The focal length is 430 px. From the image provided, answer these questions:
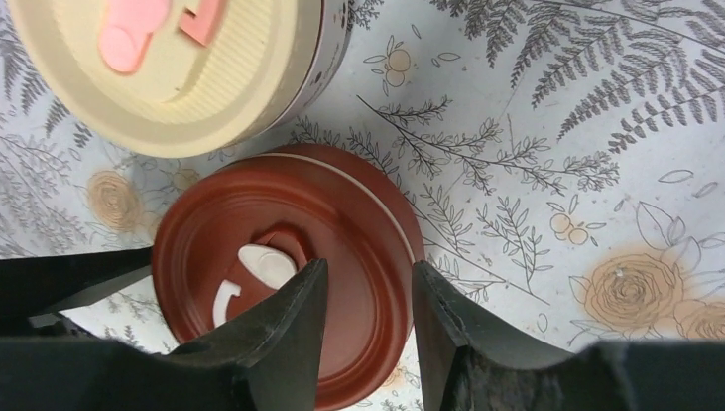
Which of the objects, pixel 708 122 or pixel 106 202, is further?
pixel 106 202

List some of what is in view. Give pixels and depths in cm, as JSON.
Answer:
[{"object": "cream bowl", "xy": [176, 71], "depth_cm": 15.3}]

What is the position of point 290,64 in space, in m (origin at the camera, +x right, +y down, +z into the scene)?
(-0.024, -0.047, 0.143)

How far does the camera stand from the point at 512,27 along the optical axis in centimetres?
17.7

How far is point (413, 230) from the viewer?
7.67 inches

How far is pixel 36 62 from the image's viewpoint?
0.539ft

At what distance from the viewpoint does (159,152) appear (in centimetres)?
16.4

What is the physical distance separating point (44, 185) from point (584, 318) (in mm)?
326

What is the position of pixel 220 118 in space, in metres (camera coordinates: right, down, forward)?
(-0.051, -0.031, 0.157)

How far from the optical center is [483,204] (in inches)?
8.01

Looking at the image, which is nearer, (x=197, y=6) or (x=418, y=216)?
(x=197, y=6)

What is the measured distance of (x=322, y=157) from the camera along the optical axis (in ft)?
0.591

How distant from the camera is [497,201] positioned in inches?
7.93

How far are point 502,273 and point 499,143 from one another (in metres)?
0.065

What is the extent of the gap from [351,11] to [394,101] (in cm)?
4.4

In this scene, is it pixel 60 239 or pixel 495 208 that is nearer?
pixel 495 208

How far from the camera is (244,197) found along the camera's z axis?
0.533 feet

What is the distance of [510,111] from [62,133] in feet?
0.828
